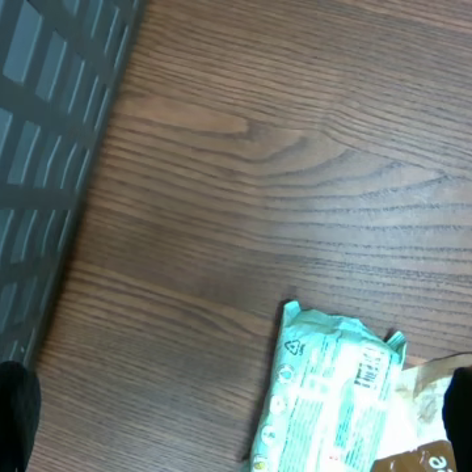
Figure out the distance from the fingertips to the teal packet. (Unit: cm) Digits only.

17.9

